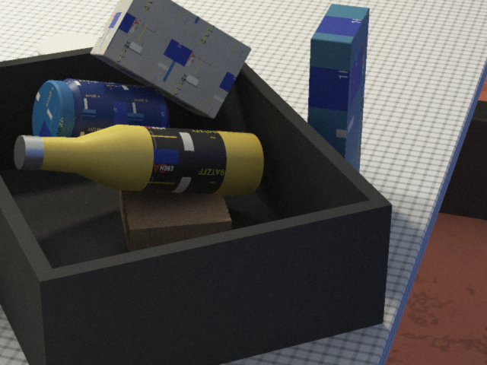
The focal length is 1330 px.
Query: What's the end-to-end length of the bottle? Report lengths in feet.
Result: 0.8ft
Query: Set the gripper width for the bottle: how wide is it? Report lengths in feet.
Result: 0.2ft
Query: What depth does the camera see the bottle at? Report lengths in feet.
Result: 3.9ft
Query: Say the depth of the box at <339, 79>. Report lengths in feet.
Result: 4.0ft
